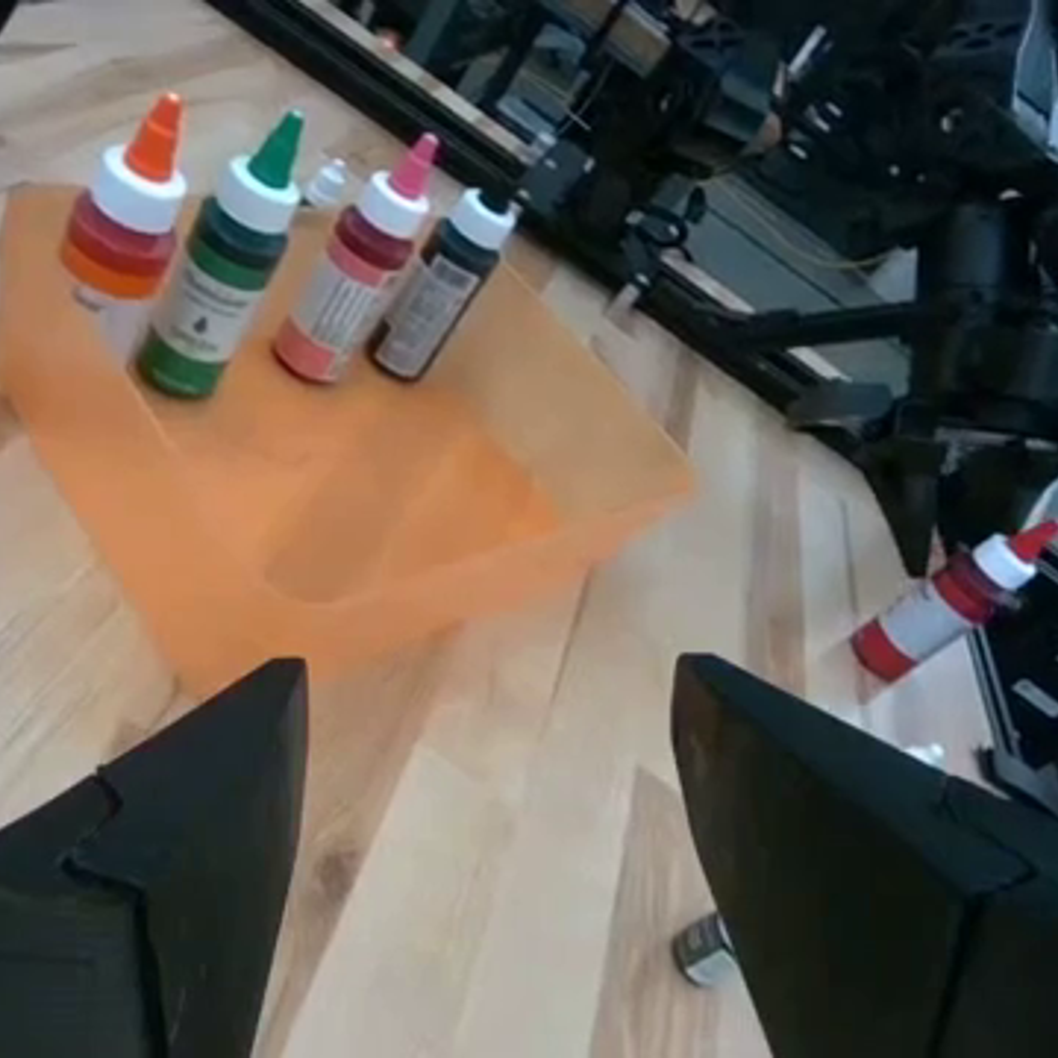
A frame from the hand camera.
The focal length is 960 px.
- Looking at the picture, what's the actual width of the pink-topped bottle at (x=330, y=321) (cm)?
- It measures about 3.2 cm.
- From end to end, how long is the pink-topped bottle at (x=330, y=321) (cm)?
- It's about 11.8 cm long.
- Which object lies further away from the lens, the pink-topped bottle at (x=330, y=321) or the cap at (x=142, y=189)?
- The pink-topped bottle.
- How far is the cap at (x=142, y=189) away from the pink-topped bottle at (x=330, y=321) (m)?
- They're about 0.133 m apart.
